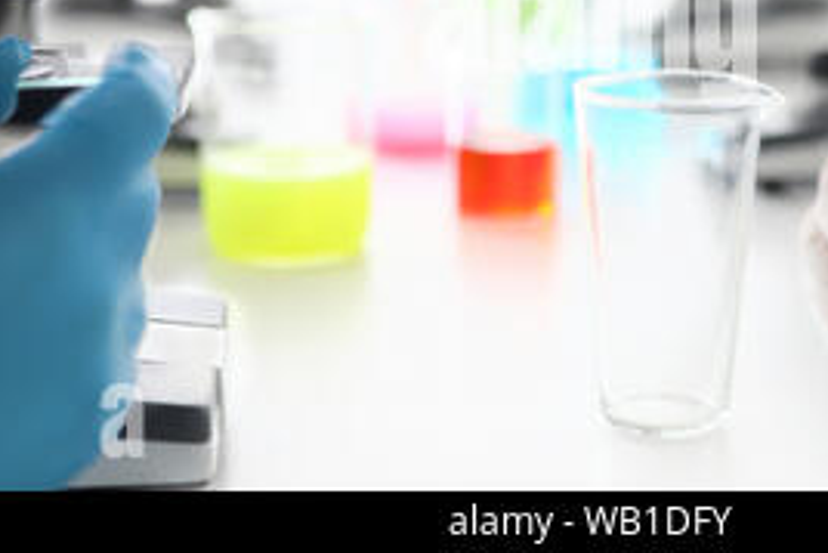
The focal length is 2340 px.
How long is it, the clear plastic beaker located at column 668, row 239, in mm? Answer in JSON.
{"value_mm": 103}

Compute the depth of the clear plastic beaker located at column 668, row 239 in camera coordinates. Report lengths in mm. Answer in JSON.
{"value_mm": 664}

